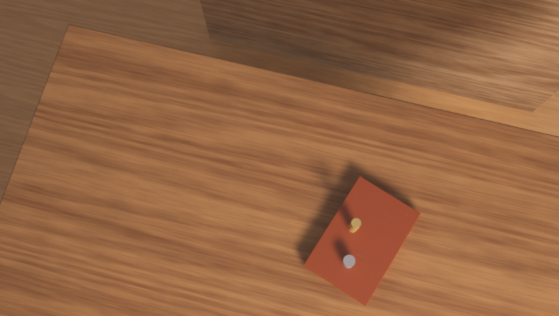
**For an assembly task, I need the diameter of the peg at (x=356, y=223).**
0.01 meters

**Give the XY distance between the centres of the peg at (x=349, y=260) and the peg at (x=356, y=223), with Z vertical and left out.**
0.04 meters

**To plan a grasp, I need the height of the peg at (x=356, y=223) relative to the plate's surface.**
0.03 meters

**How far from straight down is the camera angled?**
15°

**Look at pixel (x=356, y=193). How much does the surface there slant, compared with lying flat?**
0°

